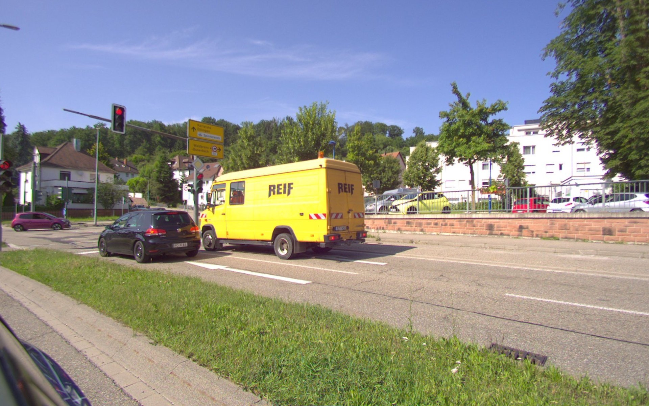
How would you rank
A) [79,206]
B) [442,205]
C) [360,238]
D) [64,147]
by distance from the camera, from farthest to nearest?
[64,147] → [79,206] → [442,205] → [360,238]

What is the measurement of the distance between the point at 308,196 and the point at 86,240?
1543cm

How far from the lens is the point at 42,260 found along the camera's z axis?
8912 mm

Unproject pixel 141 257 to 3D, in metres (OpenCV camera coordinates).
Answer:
(-4.87, 1.49, 9.24)

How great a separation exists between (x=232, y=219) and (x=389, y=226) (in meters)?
8.68

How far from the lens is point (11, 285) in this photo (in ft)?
21.8

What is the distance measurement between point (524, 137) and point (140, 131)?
2007 inches

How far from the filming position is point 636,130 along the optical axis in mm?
20082

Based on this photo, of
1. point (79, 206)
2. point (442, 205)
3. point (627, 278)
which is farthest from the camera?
point (79, 206)

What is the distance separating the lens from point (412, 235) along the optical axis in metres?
15.7

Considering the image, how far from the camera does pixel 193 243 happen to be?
32.1 ft

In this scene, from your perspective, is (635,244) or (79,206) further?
(79,206)

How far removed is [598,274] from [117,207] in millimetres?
60224

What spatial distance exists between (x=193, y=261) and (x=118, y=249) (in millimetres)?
2342

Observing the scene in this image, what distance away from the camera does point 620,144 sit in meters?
25.5

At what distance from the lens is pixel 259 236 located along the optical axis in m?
10.4

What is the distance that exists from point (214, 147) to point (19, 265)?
1269 centimetres

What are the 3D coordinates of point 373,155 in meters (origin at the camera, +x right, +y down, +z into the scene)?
(4.22, -3.57, 26.50)

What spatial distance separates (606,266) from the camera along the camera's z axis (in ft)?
25.2

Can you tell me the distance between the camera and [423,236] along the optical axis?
1499cm

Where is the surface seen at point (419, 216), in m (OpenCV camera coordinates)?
(4.73, 0.69, 15.93)

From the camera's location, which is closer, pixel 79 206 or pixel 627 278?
pixel 627 278

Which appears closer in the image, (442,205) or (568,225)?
(568,225)
